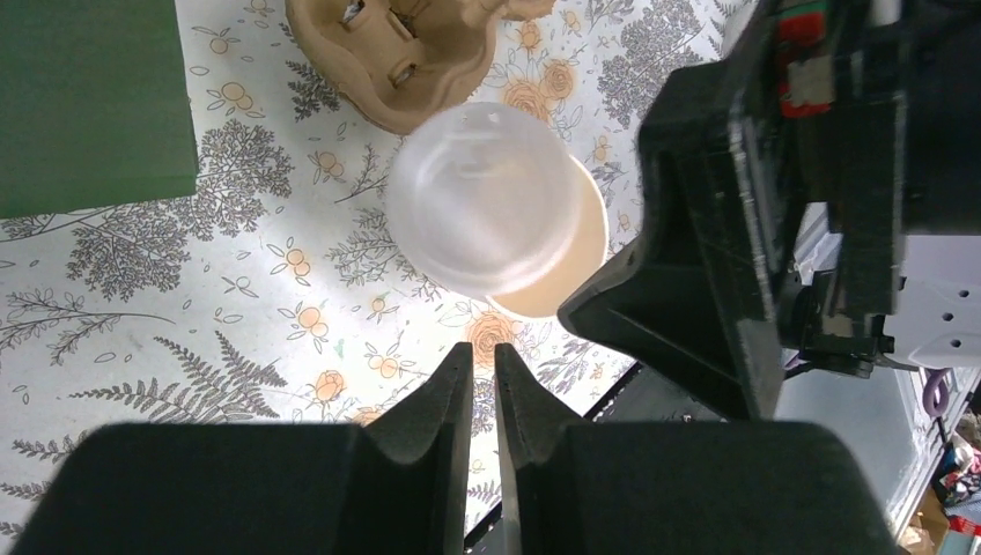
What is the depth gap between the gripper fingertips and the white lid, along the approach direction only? ~92 millimetres.
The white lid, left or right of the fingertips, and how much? 3 millimetres left.
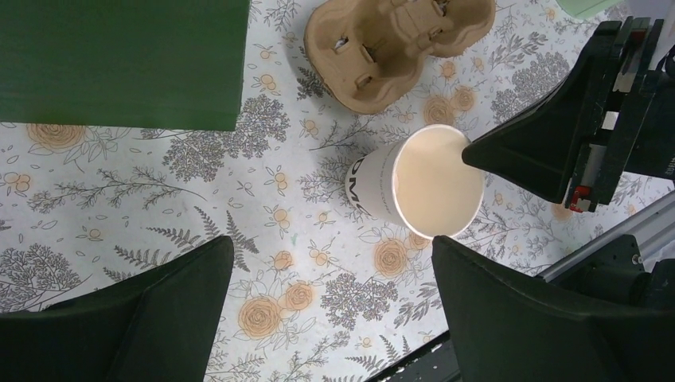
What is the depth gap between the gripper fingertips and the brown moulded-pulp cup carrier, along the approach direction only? ~264 millimetres.
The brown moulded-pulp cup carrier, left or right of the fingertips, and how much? 34 millimetres right.
